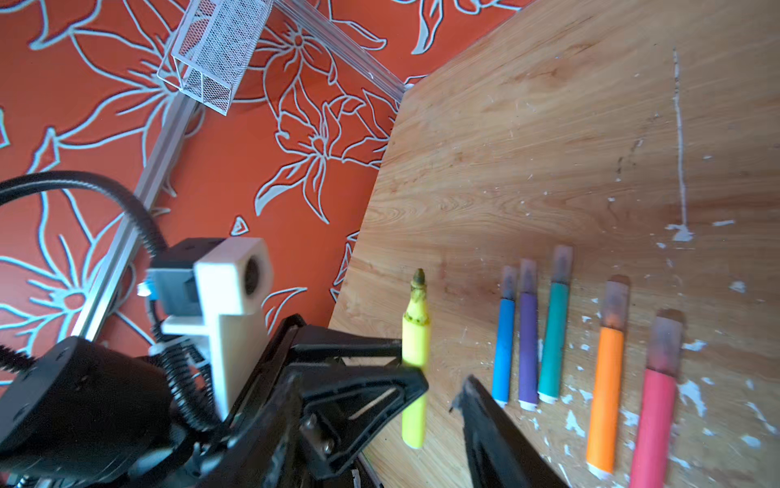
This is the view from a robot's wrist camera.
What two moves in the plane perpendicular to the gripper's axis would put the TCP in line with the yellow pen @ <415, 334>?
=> Right 2.0 centimeters / down 2.2 centimeters
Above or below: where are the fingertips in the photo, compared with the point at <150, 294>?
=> Below
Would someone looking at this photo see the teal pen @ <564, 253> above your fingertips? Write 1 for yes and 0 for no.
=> 1
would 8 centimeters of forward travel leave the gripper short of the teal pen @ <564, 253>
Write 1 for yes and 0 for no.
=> 1
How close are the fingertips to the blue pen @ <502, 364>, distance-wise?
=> Approximately 23.3 centimeters
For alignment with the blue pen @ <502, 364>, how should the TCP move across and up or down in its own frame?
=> Right 12.6 centimeters / down 14.7 centimeters
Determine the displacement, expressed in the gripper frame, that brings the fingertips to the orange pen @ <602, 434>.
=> Right 16.5 centimeters / down 12.5 centimeters / forward 5.5 centimeters
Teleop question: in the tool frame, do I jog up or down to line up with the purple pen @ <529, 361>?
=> Down
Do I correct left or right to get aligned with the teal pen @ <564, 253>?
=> Right
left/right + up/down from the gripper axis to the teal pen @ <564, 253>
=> Right 18.3 centimeters / down 4.6 centimeters
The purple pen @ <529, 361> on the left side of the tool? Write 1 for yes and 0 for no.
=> 0
